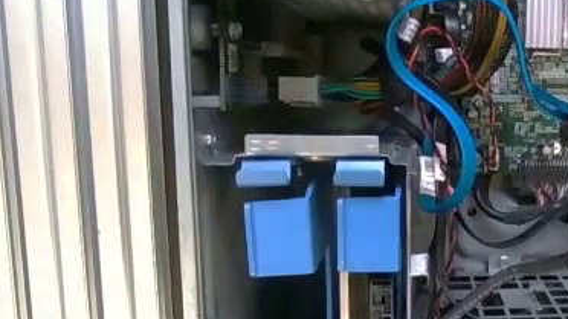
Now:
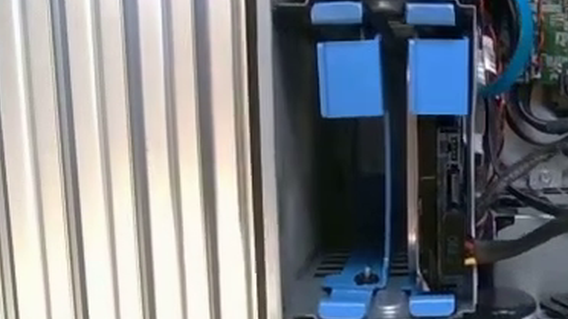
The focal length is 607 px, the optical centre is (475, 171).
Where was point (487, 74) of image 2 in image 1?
[438, 185]
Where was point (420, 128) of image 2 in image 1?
[352, 283]
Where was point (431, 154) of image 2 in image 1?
[363, 307]
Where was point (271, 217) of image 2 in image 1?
out of view
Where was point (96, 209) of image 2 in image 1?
[47, 296]
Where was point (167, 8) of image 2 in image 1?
[117, 94]
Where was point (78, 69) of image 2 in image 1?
[26, 156]
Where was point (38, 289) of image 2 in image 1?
out of view
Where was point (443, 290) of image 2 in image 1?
out of view
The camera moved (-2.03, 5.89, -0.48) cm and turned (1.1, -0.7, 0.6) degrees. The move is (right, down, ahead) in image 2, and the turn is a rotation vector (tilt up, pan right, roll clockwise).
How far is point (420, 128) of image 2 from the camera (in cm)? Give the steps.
Same point in image 1: (352, 283)
Lens distortion: small
Without the rotation = (352, 283) rotated by (-1.1, 0.7, -0.6) degrees = (360, 296)
Shift in y = 296 − 128 = 168 px
Pixels from centre = 296 − 171 = 125 px
Depth = (focal length × move down − pixels from centre × move ahead) / shift = (607 × 5.89 − 125 × (-0.48)) / 168 = (3575.23 − (-60)) / 168 = 3635.23 / 168 = 21.6 cm
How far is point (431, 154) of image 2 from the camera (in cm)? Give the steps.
Same point in image 1: (363, 307)
Lens distortion: small
Without the rotation = (363, 307) rotated by (-1.1, 0.7, -0.6) degrees = (372, 320)
Shift in y = 320 − 154 = 166 px
Pixels from centre = 320 − 171 = 149 px
Depth = (focal length × move down − pixels from centre × move ahead) / shift = (607 × 5.89 − 149 × (-0.48)) / 166 = (3575.23 − (-71.52)) / 166 = 3646.75 / 166 = 22.0 cm
